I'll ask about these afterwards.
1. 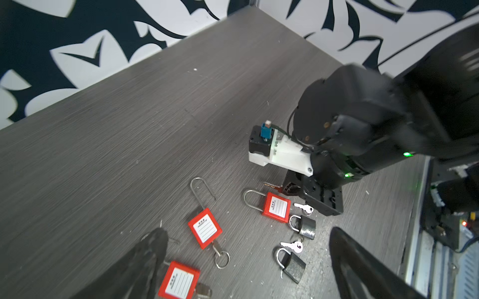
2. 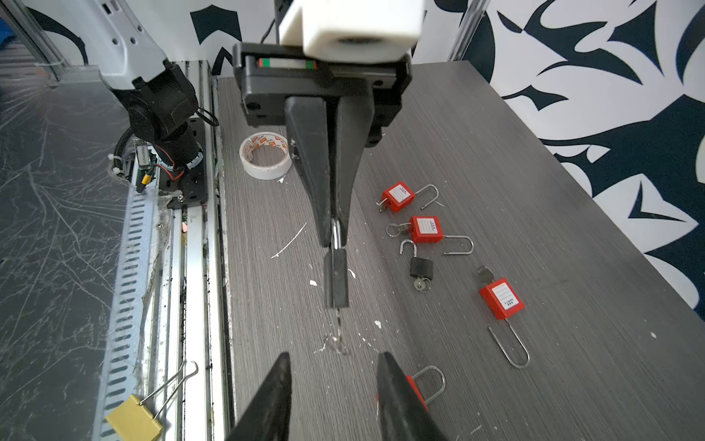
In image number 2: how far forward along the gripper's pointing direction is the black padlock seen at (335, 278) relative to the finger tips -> 3.9 centimetres
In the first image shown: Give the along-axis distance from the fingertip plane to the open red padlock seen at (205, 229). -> 12.4 centimetres
